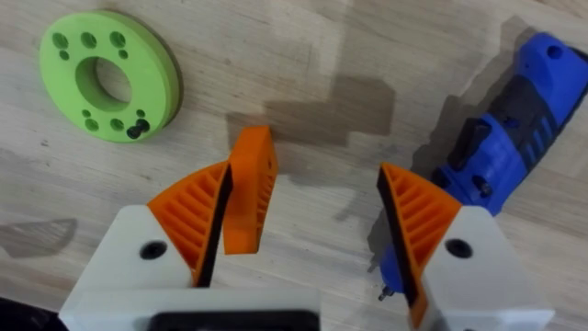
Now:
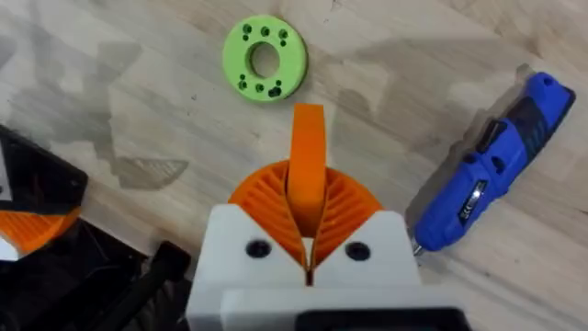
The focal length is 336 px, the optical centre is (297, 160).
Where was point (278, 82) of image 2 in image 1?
[140, 112]
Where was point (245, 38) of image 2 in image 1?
[64, 55]
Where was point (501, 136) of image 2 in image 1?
[484, 144]
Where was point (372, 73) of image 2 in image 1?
[278, 69]
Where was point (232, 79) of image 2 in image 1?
[74, 119]
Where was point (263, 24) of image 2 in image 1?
[81, 29]
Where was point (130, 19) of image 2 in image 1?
out of view
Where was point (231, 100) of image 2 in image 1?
[95, 139]
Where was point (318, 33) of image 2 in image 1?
[178, 22]
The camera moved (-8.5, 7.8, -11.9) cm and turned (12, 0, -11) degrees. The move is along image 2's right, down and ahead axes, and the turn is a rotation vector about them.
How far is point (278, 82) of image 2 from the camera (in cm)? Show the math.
Same point in image 1: (140, 112)
Lens distortion: small
With the camera's turn undone = (140, 112) rotated by (-12, 0, 11) degrees = (148, 154)
Shift in x = 148 - 278 = -130 px
Pixels from centre = 148 - 297 = -149 px
Depth = (focal length * move right - pixels from centre * move ahead) / shift = (336 * (-8.5) - (-149) * (-11.9)) / (-130) = (-2856 - 1773.1) / (-130) = -4629.1 / (-130) = 35.6 cm
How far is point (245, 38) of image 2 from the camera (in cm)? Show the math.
Same point in image 1: (64, 55)
Lens distortion: small
With the camera's turn undone = (64, 55) rotated by (-12, 0, 11) degrees = (93, 89)
Shift in x = 93 - 245 = -152 px
Pixels from centre = 93 - 297 = -204 px
Depth = (focal length * move right - pixels from centre * move ahead) / shift = (336 * (-8.5) - (-204) * (-11.9)) / (-152) = (-2856 - 2427.6) / (-152) = -5283.6 / (-152) = 34.8 cm
